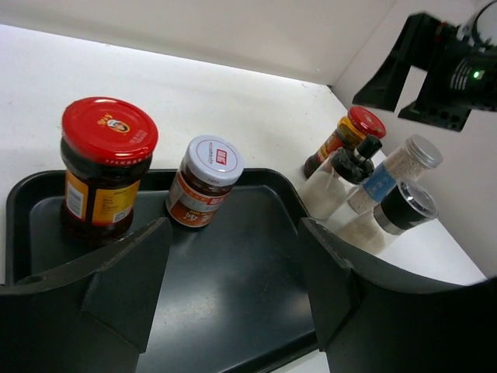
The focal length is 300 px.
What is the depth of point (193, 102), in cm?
51.8
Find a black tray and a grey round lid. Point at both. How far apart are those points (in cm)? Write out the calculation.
Black tray: pixel (234, 310), depth ~ 31.7 cm
Grey round lid: pixel (420, 148), depth ~ 43.2 cm
Offset in the image plane ~ 32.4 cm
Depth offset = 43.2 - 31.7 = 11.5 cm
Total distance = sqrt(offset in the image plane**2 + depth offset**2) = sqrt(32.4**2 + 11.5**2) = 34.4 cm
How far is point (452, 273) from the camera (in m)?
0.546
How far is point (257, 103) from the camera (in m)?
0.610
